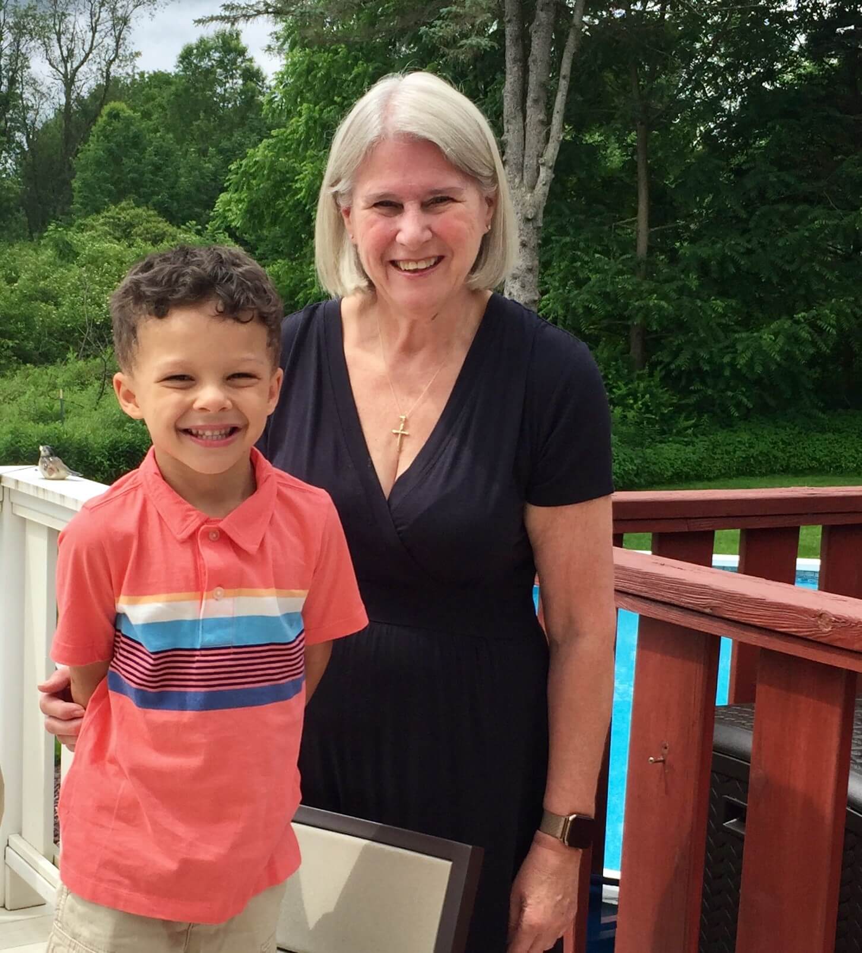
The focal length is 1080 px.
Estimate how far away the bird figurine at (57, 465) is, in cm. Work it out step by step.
Opposite edges: (42, 445), (79, 477)
True size ≈ 9.5 cm
Size in pixels = √((79 − 42)² + (477 − 445)²) = 49 px
Distance from the camera = focal length × true size ÷ size in pixels = 1080 × 9.5 ÷ 49 = 209.4 cm
